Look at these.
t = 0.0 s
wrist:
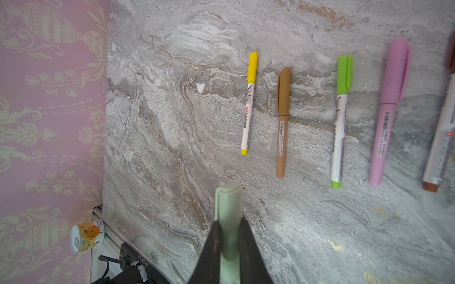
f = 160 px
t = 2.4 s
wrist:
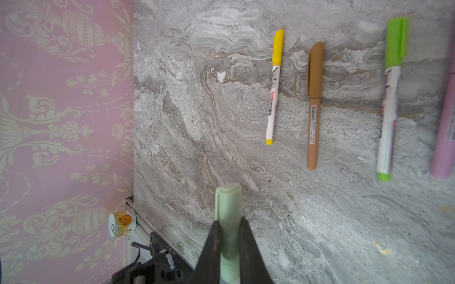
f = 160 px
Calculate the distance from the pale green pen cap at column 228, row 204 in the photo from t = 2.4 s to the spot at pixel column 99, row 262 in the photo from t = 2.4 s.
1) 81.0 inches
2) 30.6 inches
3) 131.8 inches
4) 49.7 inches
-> 2
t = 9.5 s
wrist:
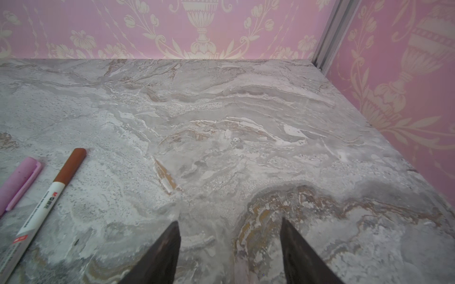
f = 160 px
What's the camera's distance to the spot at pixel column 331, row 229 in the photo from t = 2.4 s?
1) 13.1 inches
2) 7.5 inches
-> 2
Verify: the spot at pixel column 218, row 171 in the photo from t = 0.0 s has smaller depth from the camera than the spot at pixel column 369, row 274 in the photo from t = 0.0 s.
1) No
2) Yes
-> 1
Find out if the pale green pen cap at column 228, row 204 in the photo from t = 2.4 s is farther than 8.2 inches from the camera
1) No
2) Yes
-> 1
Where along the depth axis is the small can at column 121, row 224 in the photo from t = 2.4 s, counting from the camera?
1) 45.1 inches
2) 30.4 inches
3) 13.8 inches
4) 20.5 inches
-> 4
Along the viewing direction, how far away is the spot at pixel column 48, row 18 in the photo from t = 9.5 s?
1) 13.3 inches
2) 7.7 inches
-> 1
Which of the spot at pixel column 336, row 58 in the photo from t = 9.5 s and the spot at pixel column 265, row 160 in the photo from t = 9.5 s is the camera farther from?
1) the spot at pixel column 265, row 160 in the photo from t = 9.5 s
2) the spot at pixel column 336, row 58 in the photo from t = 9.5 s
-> 2
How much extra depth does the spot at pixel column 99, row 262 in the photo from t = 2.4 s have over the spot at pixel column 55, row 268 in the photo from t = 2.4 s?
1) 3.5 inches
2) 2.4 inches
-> 1
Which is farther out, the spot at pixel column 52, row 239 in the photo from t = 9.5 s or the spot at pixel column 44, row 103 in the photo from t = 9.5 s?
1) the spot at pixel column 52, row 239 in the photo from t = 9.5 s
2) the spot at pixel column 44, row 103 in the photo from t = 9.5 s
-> 2
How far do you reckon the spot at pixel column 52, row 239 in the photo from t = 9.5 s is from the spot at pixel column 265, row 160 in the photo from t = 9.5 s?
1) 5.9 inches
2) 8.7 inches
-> 2
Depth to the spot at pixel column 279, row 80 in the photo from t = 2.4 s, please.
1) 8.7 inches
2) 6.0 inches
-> 1
